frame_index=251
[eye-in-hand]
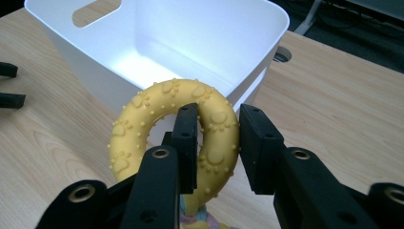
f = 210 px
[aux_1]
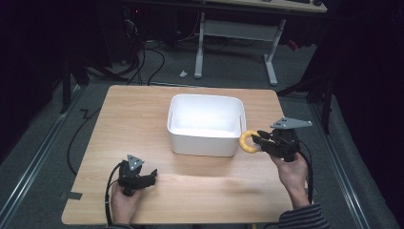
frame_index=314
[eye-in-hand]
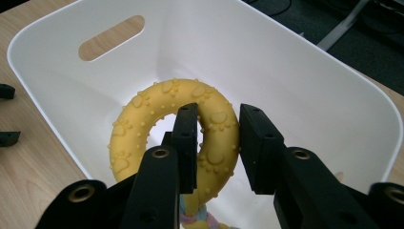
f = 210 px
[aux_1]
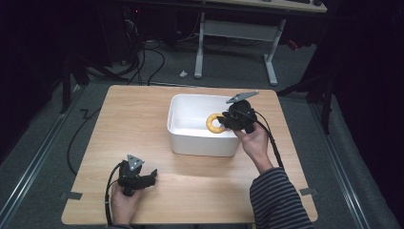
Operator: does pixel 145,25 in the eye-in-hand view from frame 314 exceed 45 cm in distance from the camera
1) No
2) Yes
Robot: 1
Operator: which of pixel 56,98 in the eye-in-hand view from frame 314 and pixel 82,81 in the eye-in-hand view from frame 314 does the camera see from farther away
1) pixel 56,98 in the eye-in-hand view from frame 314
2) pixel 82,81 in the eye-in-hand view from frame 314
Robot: 2
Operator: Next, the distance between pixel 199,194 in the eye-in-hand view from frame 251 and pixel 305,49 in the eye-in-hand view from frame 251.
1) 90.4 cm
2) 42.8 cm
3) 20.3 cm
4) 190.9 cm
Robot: 2
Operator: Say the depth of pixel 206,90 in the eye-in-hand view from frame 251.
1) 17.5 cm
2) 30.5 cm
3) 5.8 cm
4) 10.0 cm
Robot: 4
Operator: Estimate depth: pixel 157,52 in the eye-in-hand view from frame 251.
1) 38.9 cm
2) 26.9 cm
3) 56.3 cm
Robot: 1
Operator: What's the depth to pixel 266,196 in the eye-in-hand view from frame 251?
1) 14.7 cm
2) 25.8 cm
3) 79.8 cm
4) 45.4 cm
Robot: 2
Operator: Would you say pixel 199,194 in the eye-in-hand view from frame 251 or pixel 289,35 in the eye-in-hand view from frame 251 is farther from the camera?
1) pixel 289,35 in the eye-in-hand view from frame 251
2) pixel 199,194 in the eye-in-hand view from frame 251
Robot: 1
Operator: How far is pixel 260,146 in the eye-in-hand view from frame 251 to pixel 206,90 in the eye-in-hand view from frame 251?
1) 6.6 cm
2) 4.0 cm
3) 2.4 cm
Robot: 2
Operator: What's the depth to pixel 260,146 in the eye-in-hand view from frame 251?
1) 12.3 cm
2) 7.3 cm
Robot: 2
